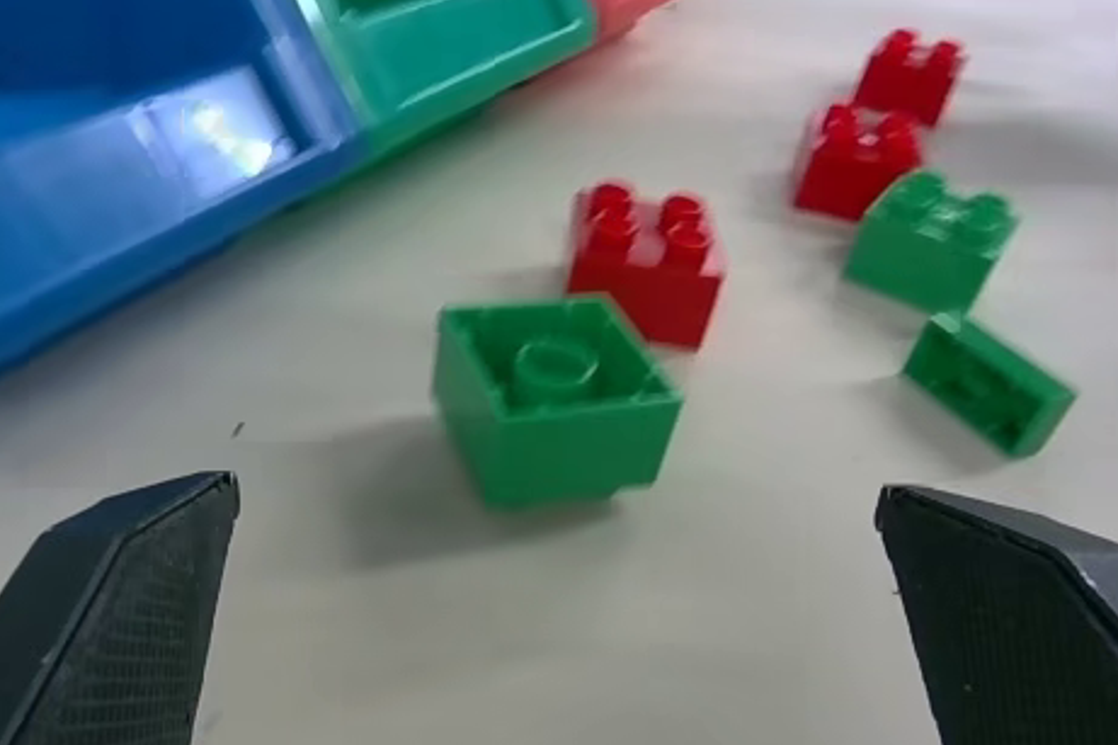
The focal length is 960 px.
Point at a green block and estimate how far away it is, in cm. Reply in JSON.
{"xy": [556, 401], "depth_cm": 16.1}
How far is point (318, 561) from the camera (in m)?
0.16
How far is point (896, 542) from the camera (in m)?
0.10
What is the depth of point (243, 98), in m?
0.19
